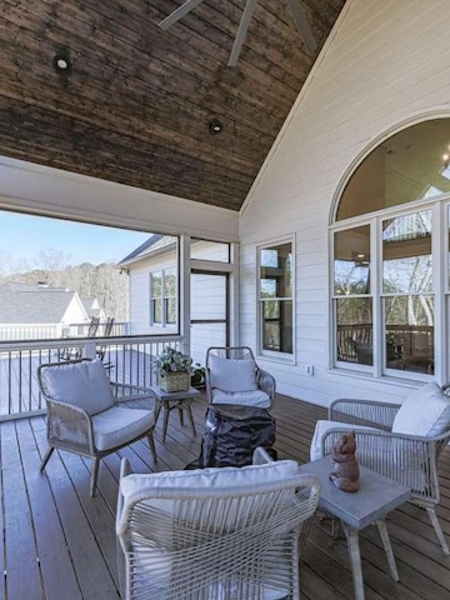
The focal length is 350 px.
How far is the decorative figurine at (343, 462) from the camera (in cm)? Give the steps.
Opposite edges: (345, 432), (345, 492)
True span ≈ 30.6 cm
Span in pixels = 492 - 432 = 60 px
Depth = focal length · true span / span in pixels = 350 · 30.6 / 60 = 178.5 cm
